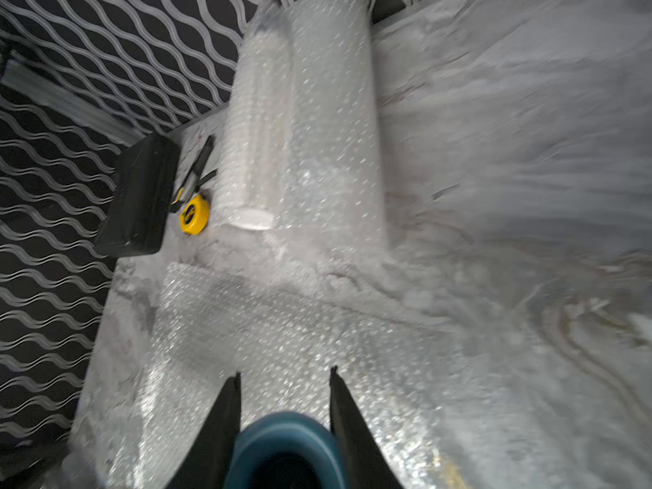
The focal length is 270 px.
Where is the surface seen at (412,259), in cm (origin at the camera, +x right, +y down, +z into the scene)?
(7.7, 1.2, 26.2)

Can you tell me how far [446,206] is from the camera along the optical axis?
0.259 m

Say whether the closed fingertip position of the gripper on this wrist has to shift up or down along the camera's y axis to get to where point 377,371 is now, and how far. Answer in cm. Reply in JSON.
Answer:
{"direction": "down", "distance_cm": 5.5}

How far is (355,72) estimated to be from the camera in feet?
0.895

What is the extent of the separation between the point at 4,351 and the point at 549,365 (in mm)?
880

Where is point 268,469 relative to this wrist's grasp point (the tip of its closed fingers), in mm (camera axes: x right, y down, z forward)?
(-6, 11, -16)

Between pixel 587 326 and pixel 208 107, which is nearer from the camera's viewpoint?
pixel 587 326

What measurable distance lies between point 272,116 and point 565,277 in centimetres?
30.0

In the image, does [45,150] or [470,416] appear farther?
[45,150]

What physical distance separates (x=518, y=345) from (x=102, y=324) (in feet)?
2.461

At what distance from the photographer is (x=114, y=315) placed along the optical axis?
554 millimetres

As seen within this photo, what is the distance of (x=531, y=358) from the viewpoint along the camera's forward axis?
0.676 ft

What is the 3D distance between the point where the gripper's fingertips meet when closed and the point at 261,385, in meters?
0.246

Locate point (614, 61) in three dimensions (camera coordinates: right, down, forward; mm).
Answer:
(208, -124, 226)

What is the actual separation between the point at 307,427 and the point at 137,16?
1.920 feet

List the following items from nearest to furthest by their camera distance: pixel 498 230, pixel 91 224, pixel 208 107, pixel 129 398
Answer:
1. pixel 498 230
2. pixel 129 398
3. pixel 208 107
4. pixel 91 224

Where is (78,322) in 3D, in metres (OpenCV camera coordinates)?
(-0.607, 0.179, 0.602)

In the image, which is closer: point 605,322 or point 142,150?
point 605,322

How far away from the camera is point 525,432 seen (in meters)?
0.198

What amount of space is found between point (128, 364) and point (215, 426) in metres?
0.555

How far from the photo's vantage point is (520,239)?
0.743 ft

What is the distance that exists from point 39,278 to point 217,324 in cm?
52.2

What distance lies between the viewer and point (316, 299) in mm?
302

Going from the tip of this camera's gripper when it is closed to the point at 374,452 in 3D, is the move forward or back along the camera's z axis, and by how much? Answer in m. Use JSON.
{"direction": "back", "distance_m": 0.029}

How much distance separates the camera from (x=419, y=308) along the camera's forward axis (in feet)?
0.816

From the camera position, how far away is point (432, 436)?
22.1 cm

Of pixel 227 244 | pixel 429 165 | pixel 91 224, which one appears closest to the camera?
pixel 429 165
